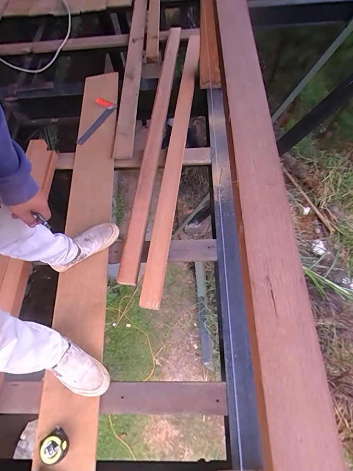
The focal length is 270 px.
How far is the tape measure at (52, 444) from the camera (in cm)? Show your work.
Edge pixels: (55, 427), (55, 464)
Actual span ~ 10.6 cm
Span in pixels = 464 - 427 = 37 px
Distance from the camera = focal length * actual span / span in pixels = 270 * 10.6 / 37 = 77.4 cm
